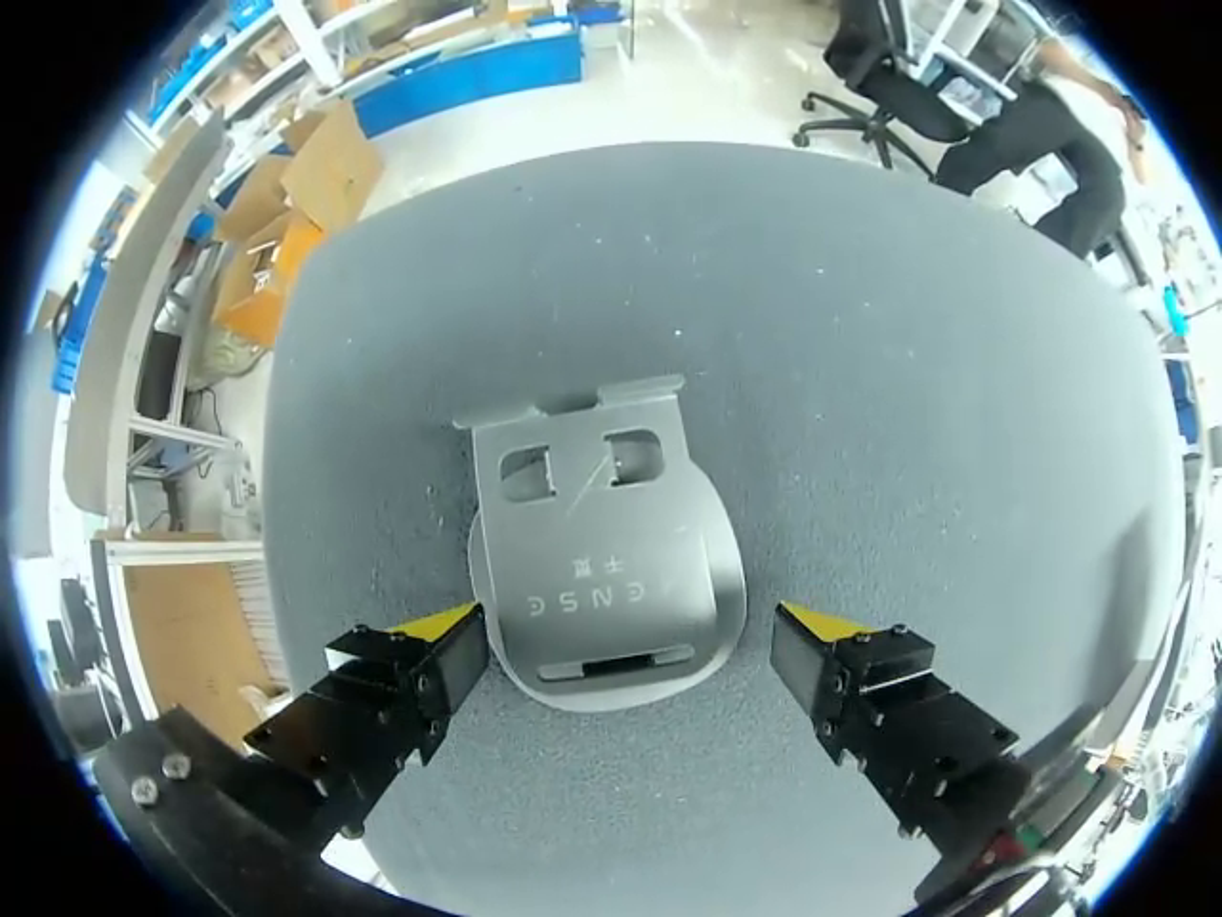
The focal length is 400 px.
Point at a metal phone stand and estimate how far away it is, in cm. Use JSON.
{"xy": [602, 545], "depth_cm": 10.5}
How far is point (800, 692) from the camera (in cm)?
8.3
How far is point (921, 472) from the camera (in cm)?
13.3
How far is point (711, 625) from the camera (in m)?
0.102
